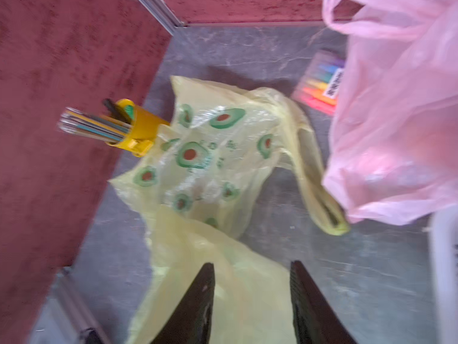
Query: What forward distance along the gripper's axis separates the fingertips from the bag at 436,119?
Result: approx. 10.7 cm
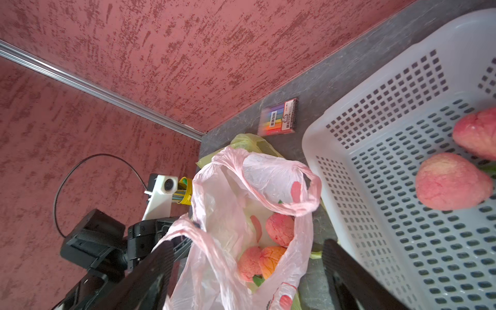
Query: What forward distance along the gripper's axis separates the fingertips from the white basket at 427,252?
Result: approx. 9.9 cm
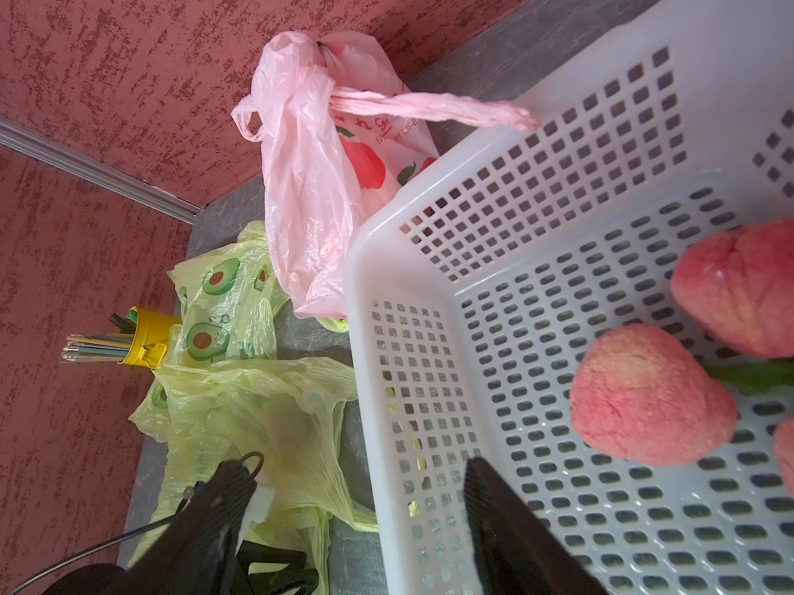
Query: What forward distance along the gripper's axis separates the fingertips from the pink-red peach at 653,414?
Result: approx. 5.5 cm
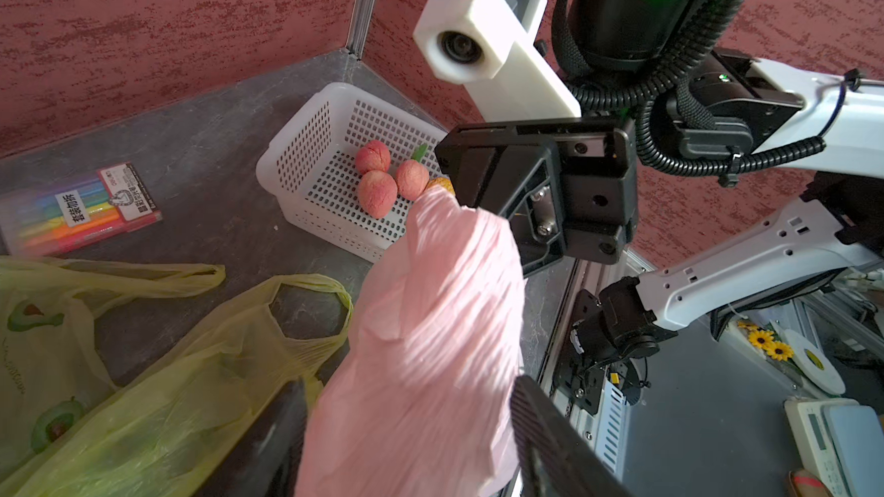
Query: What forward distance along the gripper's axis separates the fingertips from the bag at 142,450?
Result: approx. 11.3 cm
